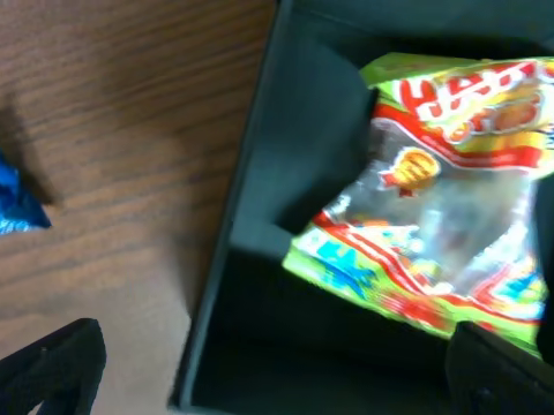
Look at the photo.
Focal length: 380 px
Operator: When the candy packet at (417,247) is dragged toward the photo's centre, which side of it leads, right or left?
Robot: left
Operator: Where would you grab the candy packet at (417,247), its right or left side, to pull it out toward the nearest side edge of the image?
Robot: right
